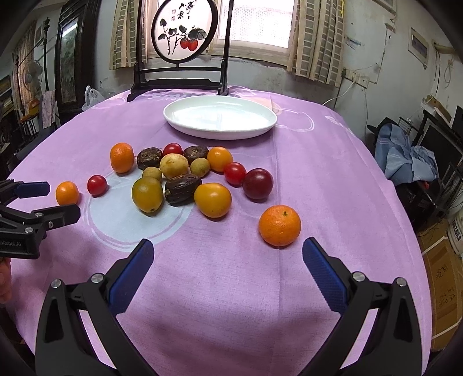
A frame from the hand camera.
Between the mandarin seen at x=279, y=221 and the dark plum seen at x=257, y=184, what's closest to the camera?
mandarin
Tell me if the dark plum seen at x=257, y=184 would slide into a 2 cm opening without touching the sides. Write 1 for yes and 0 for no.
0
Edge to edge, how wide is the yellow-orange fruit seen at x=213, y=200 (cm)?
4.0
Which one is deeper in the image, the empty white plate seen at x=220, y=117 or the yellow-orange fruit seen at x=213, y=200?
empty white plate
